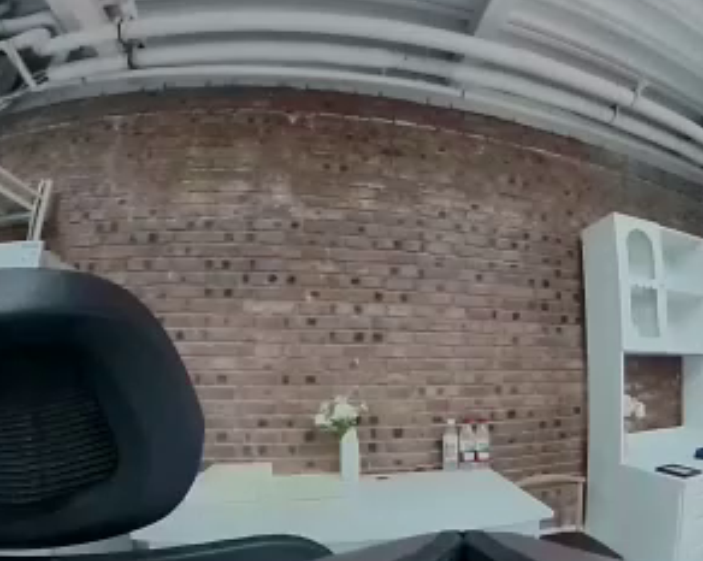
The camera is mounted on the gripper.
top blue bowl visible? no
What distance separates point (266, 205) from the desk at (364, 504)? Round it. Reply in plain English. The distance is about 4 feet.
How far does the camera sit from point (335, 83)? Round it. Reply in plain English. The depth is 6 feet.
